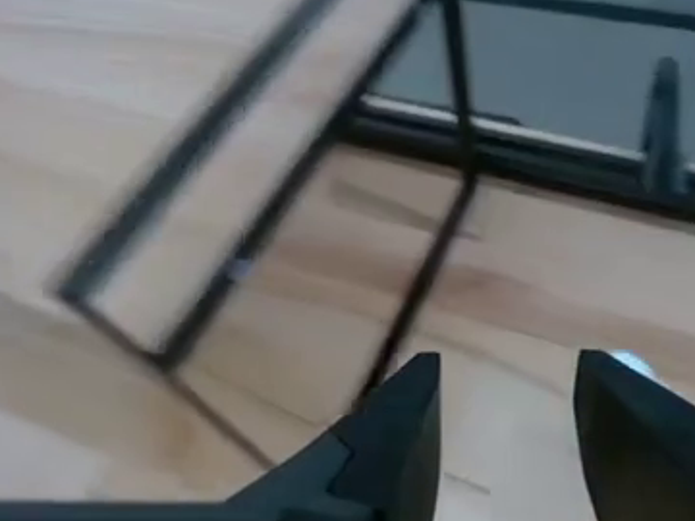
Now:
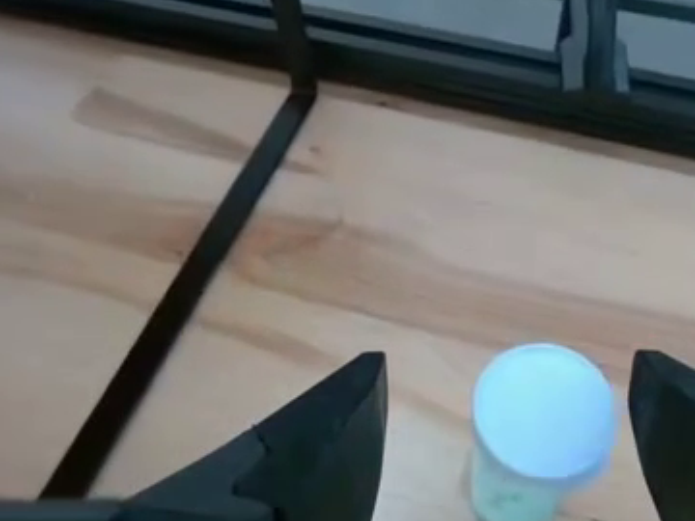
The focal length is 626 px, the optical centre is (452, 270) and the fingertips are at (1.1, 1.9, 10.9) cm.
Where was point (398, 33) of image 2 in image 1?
[536, 147]
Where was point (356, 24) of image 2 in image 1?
[508, 140]
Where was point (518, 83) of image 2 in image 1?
[614, 182]
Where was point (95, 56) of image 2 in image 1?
[335, 157]
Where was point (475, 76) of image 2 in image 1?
[585, 176]
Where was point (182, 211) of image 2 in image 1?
[397, 263]
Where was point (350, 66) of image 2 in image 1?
[500, 165]
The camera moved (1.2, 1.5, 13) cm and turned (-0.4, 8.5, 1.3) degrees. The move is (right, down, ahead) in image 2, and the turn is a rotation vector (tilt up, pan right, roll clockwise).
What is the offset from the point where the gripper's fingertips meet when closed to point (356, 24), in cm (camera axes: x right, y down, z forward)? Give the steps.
Match in image 1: (508, 140)
Lens distortion: small
With the camera's turn undone = (508, 140) rotated by (0.4, -8.5, -1.3) degrees = (412, 135)
Disparity in y = 135 - 24 = 111 px
Pixels from centre = 135 - 270 = -135 px
Depth = (focal length · move down - pixels from centre · move ahead) / disparity = (626 · 1.5 - (-135) · 13) / 111 = (939 - (-1755)) / 111 = 2694 / 111 = 24.3 cm
Right of the camera = (x - centre x) · depth / focal length = (356 - 452) · 24.3 / 626 = -3.7 cm
Down from the camera = (y - centre y) · depth / focal length = (24 - 270) · 24.3 / 626 = -9.5 cm
From the fingertips = (right, down, depth) - fingertips = (-3.7, -9.5, 24.3) - (1.1, 1.9, 10.9) = (-4.8, -11.4, 13.4) cm
Would closing now pinch that exact spot? no
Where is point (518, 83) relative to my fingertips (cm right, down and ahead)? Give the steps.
Match in image 1: (614, 182)
Lens distortion: small
With the camera's turn undone = (614, 182) rotated by (0.4, -8.5, -1.3) degrees = (516, 177)
Disparity in y = 177 - 83 = 94 px
Pixels from centre = 177 - 270 = -93 px
Depth = (focal length · move down - pixels from centre · move ahead) / disparity = (626 · 1.5 - (-93) · 13) / 94 = (939 - (-1209)) / 94 = 2148 / 94 = 22.9 cm
Right of the camera = (x - centre x) · depth / focal length = (518 - 452) · 22.9 / 626 = 2.4 cm
Down from the camera = (y - centre y) · depth / focal length = (83 - 270) · 22.9 / 626 = -6.8 cm
From the fingertips = (right, down, depth) - fingertips = (2.4, -6.8, 22.9) - (1.1, 1.9, 10.9) = (1.3, -8.7, 12.0) cm
Would closing now pinch that exact spot? no
